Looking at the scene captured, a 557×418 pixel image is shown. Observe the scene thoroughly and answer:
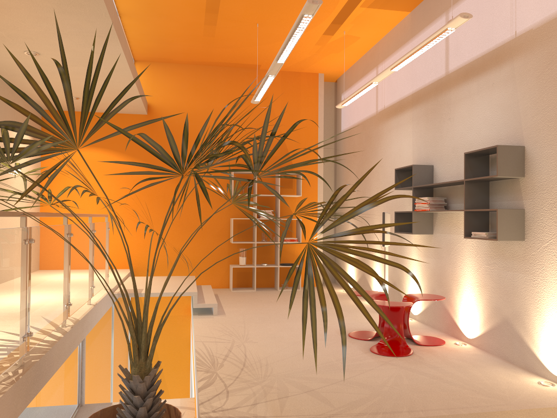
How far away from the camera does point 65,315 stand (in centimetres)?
371

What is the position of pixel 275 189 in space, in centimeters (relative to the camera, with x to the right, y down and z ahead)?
(-5, -35, 848)

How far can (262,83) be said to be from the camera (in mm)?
5717

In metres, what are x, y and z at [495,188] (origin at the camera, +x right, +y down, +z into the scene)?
(1.98, -0.19, 4.39)

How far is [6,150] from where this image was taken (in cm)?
212

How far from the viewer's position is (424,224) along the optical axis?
17.9ft

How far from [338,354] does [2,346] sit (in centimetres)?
279

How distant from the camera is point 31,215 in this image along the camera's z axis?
8.74ft

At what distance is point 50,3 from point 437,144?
4047mm

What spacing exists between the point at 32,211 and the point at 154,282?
7.79 ft

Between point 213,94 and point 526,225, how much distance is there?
5.81 metres

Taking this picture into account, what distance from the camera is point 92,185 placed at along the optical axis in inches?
314

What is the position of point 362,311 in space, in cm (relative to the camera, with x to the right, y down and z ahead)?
(35, 43, 202)

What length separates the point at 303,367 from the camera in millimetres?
3982

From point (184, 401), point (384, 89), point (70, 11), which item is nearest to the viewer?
point (70, 11)

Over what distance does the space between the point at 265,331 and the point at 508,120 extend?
3.18 m

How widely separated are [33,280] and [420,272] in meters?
4.29

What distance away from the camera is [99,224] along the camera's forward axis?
5.13m

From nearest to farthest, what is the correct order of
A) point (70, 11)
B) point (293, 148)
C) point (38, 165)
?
point (70, 11)
point (38, 165)
point (293, 148)

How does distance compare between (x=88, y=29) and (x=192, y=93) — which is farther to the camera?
(x=192, y=93)

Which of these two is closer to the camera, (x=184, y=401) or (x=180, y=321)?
(x=184, y=401)

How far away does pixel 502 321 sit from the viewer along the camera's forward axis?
14.0 ft

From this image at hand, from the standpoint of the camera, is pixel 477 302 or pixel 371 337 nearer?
pixel 477 302
